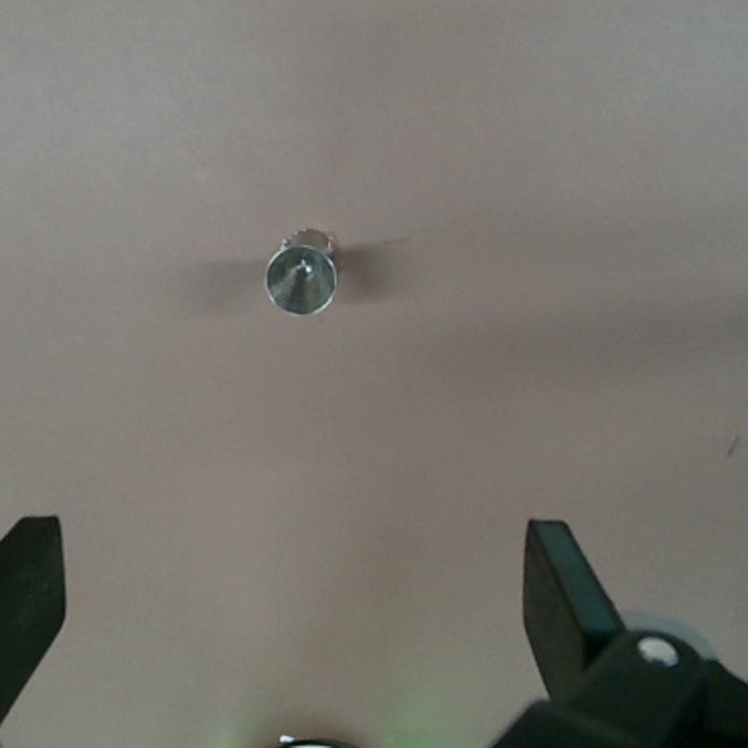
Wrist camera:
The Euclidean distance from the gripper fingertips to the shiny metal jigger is 44.1 centimeters.
